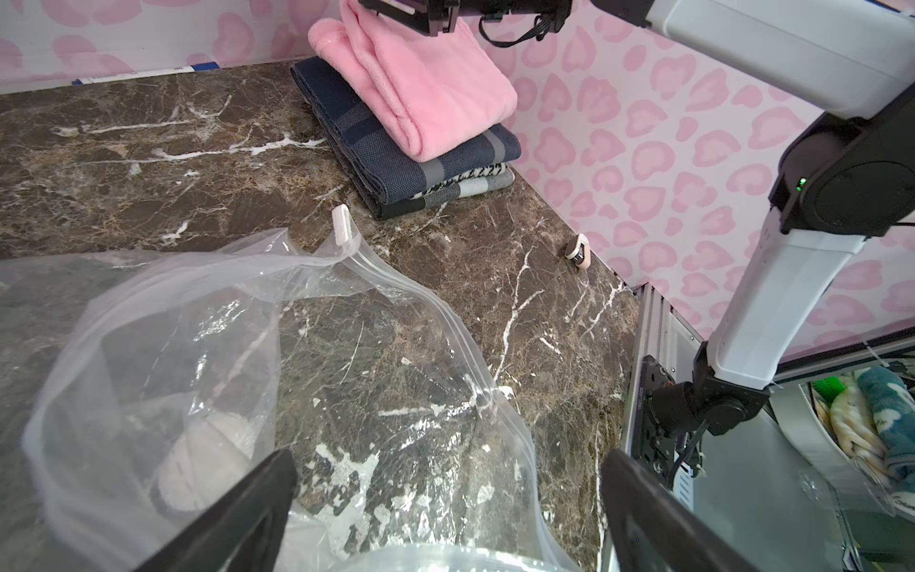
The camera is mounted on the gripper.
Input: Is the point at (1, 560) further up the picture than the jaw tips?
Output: No.
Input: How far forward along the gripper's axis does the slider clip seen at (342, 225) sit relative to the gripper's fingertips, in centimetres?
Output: 18.9 cm.
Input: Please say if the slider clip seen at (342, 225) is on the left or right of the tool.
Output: Left.
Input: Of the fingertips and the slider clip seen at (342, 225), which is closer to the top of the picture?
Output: The slider clip seen at (342, 225).
